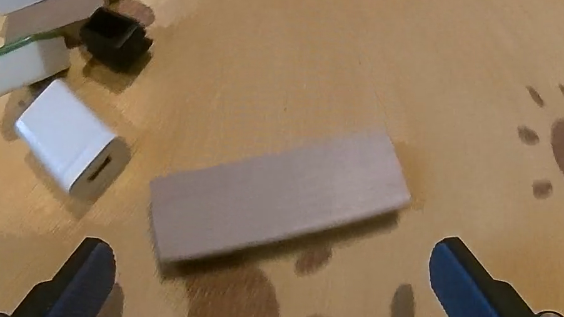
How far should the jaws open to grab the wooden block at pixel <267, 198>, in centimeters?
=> 2.9 centimeters.
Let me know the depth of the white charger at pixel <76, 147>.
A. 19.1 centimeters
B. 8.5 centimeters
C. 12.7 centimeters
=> C. 12.7 centimeters
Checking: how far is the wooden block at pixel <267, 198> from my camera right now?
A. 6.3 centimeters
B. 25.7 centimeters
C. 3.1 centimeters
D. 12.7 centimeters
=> D. 12.7 centimeters
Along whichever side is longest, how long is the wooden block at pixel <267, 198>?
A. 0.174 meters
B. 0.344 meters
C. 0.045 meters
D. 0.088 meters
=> D. 0.088 meters
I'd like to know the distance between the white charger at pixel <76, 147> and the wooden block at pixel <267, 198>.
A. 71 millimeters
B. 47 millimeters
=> A. 71 millimeters
